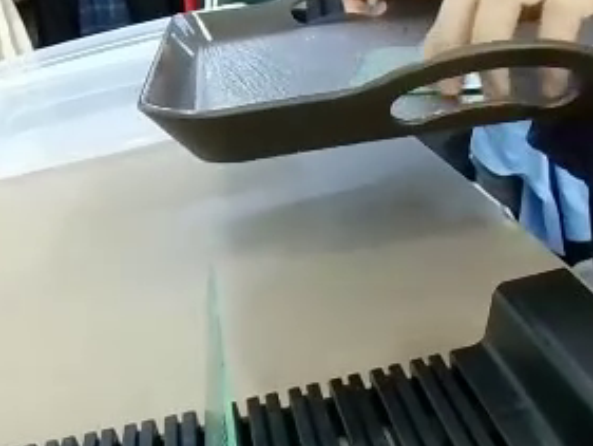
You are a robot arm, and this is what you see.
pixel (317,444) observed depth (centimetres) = 25.1
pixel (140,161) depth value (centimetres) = 70.3
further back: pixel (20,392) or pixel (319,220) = pixel (319,220)
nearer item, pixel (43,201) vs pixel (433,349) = pixel (433,349)
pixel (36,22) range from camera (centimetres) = 190.3
